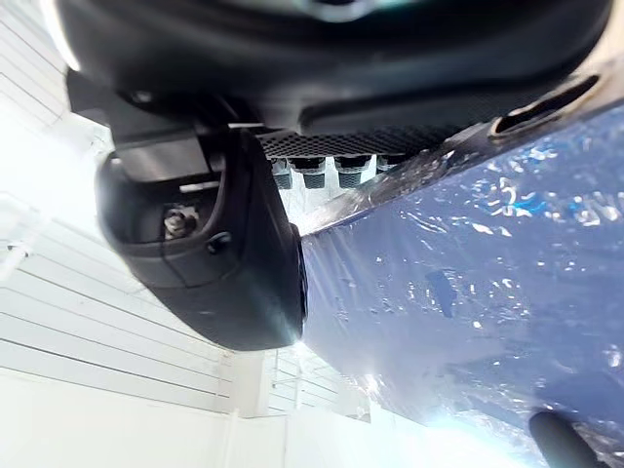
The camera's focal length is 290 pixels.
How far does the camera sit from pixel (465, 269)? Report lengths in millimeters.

74 millimeters

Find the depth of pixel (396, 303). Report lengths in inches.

4.0 inches

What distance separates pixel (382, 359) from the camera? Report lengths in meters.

0.130 meters

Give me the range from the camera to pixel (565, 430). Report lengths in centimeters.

7.7 centimeters

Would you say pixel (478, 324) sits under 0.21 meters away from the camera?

yes

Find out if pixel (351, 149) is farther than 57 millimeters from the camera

yes

